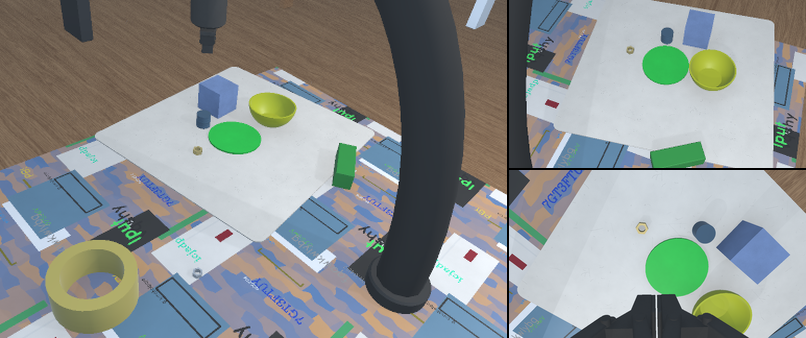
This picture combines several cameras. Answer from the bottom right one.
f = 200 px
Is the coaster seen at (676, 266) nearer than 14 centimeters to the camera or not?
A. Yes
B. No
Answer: B
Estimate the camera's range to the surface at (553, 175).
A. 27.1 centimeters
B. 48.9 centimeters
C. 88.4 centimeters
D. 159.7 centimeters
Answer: A
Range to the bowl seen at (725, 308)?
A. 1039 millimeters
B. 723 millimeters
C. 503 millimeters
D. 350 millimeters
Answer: D
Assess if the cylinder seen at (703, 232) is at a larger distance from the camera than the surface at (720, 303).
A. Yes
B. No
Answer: B
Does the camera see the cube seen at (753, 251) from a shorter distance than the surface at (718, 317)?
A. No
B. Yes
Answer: B
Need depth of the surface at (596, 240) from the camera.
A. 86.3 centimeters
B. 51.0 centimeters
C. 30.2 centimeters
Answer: C
